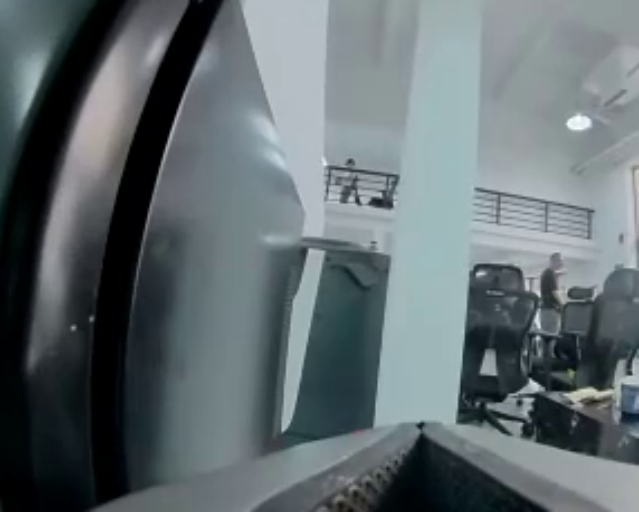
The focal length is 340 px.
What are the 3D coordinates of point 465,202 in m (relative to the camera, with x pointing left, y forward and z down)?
(-0.398, 0.868, -0.153)

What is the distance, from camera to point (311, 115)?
328.5 centimetres

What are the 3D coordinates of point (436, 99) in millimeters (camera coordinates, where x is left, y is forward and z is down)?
(-326, 905, -468)

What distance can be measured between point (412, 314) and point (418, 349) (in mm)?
101

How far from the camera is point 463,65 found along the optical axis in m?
0.91

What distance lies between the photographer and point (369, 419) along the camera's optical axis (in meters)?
1.29

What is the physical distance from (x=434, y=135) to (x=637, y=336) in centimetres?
163.6

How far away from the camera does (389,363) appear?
0.89 meters

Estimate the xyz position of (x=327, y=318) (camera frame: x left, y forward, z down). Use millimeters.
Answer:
(-27, 1347, 248)

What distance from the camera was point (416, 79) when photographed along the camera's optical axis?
92.0 cm

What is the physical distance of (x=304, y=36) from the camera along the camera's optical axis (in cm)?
247.3

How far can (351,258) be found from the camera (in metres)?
1.35

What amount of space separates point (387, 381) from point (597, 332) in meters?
1.41

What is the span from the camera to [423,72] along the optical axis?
91.9 cm

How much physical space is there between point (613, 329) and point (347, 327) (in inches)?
56.94

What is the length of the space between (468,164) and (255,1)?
4.630 feet

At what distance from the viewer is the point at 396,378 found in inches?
34.78

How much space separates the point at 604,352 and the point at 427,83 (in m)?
1.67
